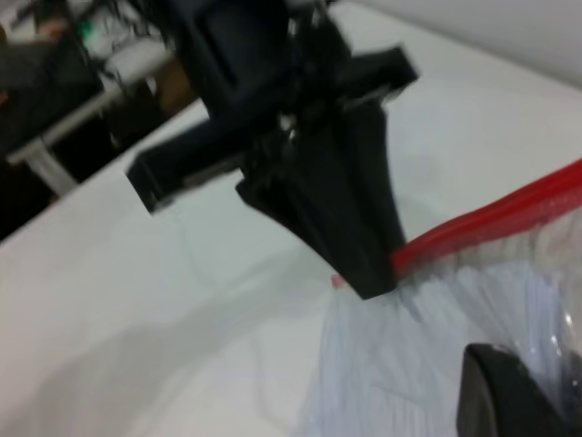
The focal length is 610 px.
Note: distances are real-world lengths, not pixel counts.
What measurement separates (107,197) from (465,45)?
1.447 ft

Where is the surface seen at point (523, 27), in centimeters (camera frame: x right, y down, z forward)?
(19.2, -15.8, 51.3)

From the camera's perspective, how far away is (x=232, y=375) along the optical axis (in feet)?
1.506

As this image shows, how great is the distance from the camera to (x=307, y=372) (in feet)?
1.401

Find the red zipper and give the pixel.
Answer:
(503, 215)

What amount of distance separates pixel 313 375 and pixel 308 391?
0.012 metres

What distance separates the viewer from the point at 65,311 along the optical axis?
61.9 cm

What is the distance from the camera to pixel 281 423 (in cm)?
40.9

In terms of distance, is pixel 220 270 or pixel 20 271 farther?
pixel 20 271

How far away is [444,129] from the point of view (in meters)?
0.531

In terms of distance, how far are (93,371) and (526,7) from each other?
47.4 cm

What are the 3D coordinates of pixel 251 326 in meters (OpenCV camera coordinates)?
(-0.031, 0.085, 0.482)

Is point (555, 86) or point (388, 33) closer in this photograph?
point (555, 86)

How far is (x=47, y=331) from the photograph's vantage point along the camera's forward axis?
2.003 ft

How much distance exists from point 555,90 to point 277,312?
11.25 inches

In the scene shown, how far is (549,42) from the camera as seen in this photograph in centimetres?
49.6

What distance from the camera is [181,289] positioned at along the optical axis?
555 millimetres
